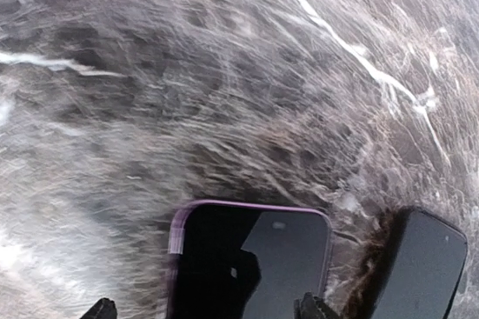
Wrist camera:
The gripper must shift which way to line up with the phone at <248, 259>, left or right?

right

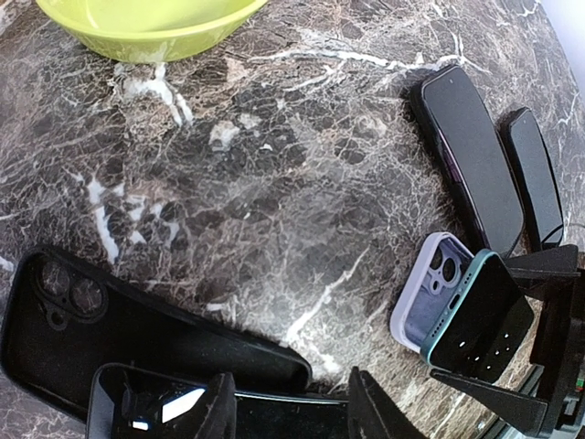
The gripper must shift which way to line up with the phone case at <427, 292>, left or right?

right

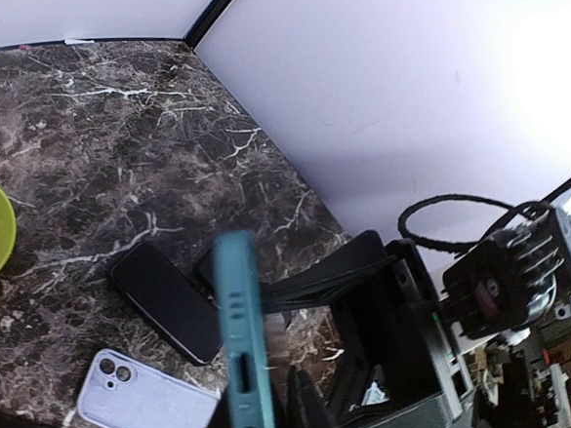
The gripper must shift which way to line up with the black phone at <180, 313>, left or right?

left

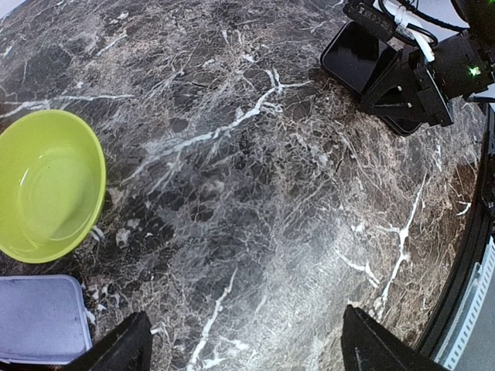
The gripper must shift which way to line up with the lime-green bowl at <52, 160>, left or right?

left

